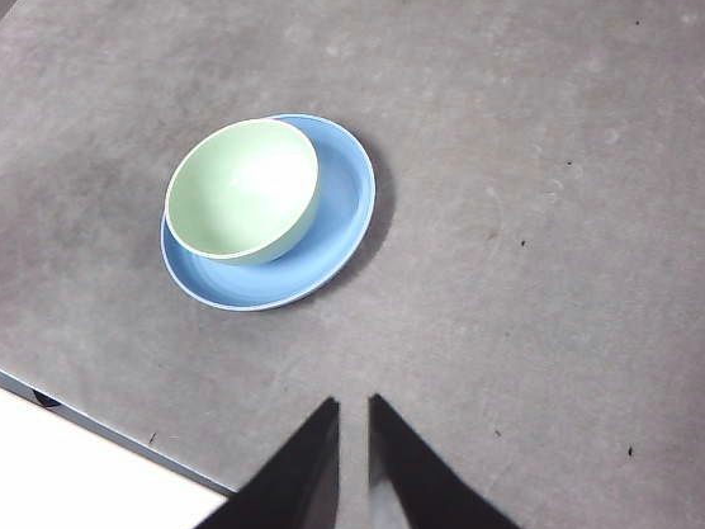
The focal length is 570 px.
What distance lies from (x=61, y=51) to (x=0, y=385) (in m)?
0.432

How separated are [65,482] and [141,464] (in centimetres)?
6.7

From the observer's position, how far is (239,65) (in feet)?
2.060

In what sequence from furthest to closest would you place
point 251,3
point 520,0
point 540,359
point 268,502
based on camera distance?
point 251,3
point 520,0
point 540,359
point 268,502

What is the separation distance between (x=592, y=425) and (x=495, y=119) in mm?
269

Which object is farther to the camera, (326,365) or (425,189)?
(425,189)

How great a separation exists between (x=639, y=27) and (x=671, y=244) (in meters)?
0.218

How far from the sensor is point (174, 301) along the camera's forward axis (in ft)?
1.670

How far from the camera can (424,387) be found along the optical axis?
1.357 ft

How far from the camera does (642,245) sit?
42.1cm

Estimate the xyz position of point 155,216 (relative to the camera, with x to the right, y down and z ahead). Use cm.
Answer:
(-19.3, -4.7, 56.2)

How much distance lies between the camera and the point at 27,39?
0.759 metres

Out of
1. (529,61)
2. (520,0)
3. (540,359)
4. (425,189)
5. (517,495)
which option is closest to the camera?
(517,495)

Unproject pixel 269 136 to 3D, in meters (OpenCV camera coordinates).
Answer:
(-0.072, -0.112, 0.501)

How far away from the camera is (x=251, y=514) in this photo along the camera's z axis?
0.253 ft

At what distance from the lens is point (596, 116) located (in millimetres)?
481

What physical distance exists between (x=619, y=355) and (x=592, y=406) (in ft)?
0.132

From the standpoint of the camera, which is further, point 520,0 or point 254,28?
point 254,28

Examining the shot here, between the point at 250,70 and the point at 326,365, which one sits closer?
the point at 326,365

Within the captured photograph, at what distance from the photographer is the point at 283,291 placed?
471 millimetres

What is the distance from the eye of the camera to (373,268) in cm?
46.9

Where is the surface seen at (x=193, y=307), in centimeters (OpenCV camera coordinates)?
(-14.0, 3.8, 50.1)

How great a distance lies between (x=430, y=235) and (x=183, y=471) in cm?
26.8
